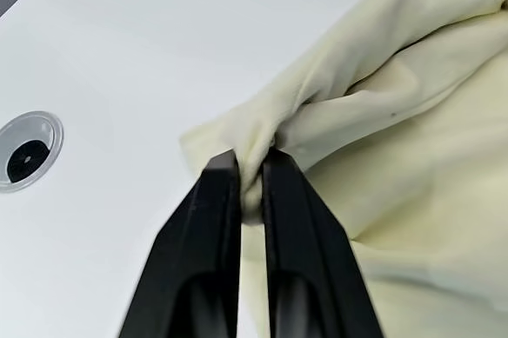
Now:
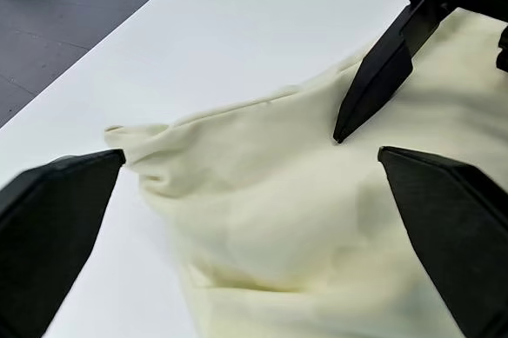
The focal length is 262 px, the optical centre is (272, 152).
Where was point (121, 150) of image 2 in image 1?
moved
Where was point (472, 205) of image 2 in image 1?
on the gripper
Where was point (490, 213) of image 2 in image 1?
on the gripper
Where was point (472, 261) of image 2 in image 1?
on the gripper
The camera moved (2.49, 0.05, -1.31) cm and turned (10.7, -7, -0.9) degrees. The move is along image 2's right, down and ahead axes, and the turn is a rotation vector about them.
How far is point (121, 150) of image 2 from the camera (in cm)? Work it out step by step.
In image 1: it moved, so can't triangulate
Depth ≈ 9.8 cm
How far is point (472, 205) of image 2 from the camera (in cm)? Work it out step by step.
In image 1: it moves with the camera, so can't triangulate
Depth ≈ 5.8 cm
